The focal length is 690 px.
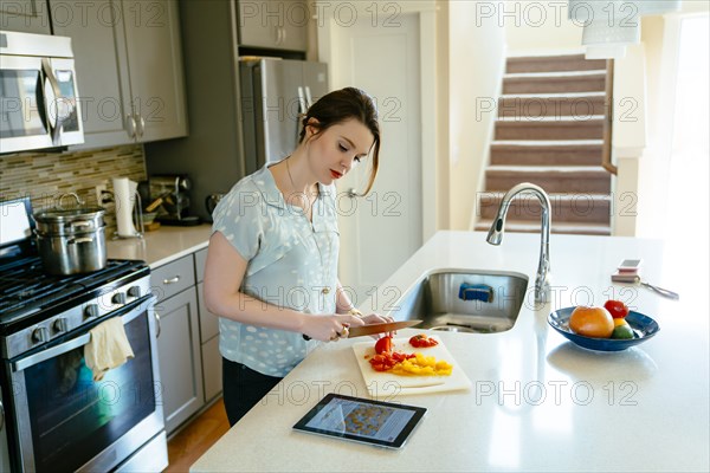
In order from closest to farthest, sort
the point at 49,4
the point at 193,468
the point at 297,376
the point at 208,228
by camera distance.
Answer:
1. the point at 193,468
2. the point at 297,376
3. the point at 49,4
4. the point at 208,228

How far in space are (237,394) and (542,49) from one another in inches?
252

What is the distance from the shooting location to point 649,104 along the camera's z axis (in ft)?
17.3

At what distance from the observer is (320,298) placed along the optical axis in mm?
1786

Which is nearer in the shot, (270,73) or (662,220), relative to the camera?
(270,73)

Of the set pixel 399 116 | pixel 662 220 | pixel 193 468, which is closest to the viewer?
pixel 193 468

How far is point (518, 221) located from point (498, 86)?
1.46m

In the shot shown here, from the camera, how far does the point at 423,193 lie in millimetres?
4234

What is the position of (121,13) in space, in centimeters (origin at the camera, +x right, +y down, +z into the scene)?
(-103, -98, 305)

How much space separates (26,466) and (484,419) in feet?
5.12

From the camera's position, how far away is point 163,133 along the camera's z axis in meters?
3.43

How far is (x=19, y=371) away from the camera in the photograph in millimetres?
2129

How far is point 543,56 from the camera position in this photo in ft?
21.4

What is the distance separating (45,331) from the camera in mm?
2197

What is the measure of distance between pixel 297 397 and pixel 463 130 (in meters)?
3.41

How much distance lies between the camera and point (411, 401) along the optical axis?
1.49 m

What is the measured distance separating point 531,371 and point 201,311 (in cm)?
193

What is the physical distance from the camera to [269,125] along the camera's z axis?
3.58 m

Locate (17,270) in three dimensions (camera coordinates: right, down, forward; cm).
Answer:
(-129, 13, 263)

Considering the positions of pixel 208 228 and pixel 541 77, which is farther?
pixel 541 77

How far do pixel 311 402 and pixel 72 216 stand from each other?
139 centimetres

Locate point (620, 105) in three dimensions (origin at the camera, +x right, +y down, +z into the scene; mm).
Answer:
(1828, -900, 4766)

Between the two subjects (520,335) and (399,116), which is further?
(399,116)
